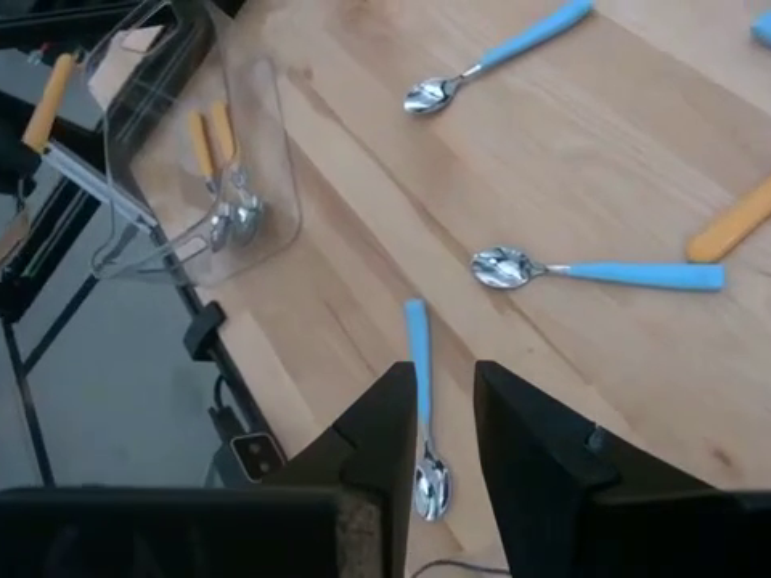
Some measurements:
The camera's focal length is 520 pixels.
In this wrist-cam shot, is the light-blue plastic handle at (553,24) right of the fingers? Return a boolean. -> true
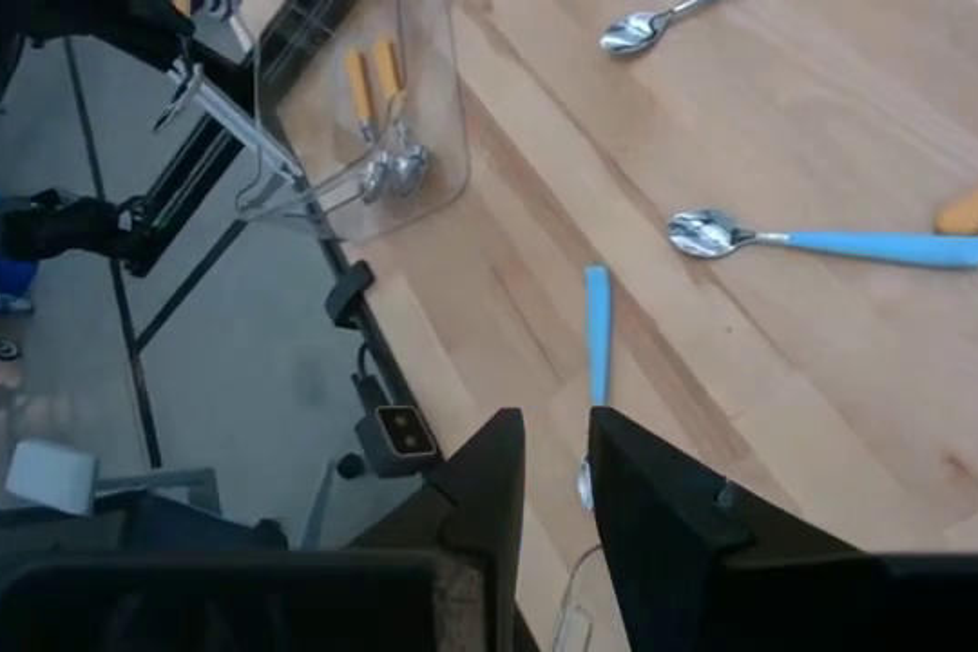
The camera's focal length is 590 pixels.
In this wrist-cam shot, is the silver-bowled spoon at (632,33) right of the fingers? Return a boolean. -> true
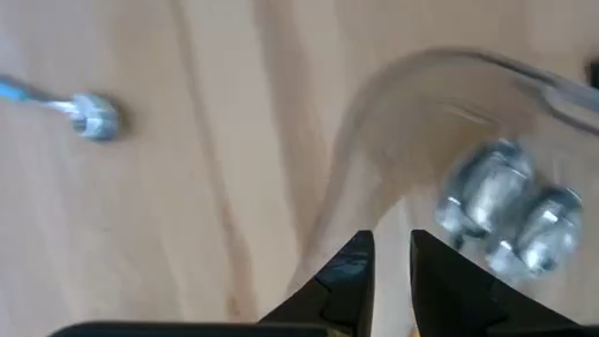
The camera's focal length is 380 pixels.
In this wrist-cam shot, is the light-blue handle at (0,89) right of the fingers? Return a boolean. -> false
